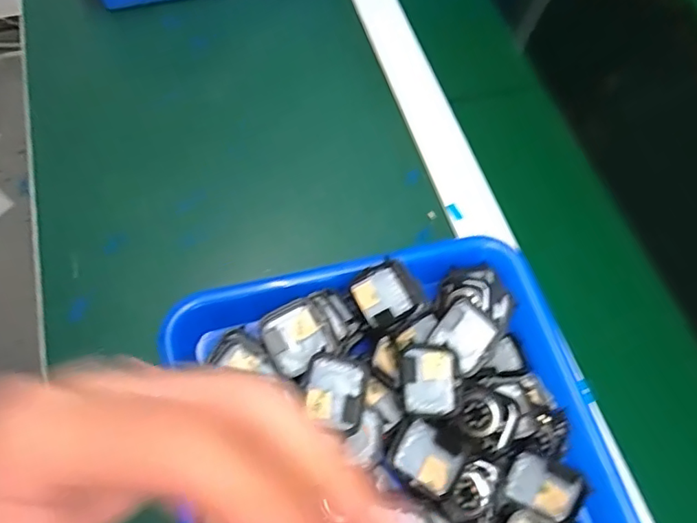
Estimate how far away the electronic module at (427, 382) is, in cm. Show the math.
Endpoints: (430, 346), (430, 418)
True size: about 4.4 cm
Apparent size = 418 - 346 = 72 px
Focal length: about 540 px
Distance = focal length * true size / apparent size = 540 * 4.4 / 72 = 33.0 cm
